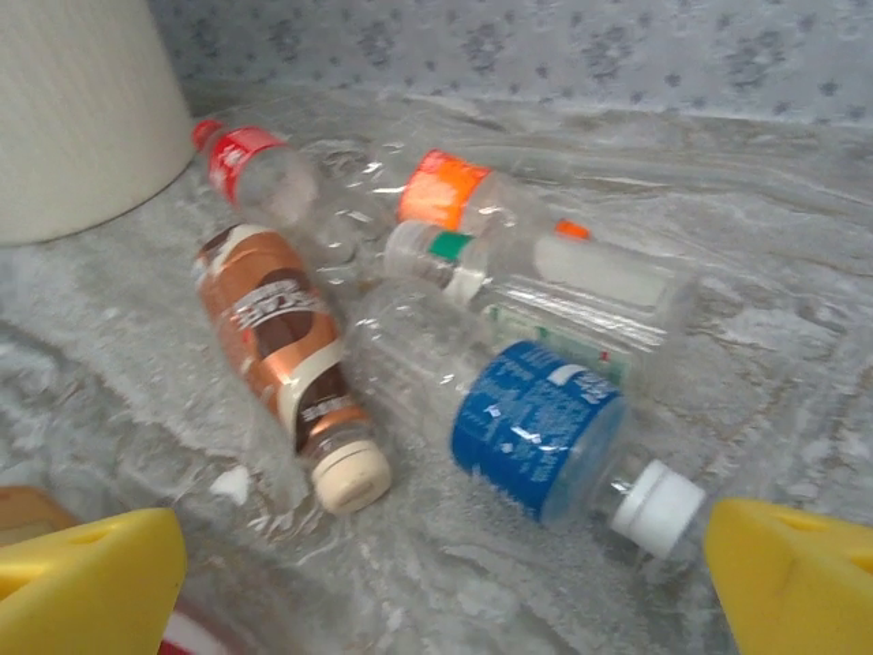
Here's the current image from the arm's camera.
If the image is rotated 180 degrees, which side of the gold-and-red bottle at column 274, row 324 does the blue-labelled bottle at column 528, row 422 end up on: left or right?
left

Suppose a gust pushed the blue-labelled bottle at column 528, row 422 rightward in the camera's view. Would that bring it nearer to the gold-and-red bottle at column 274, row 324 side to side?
no

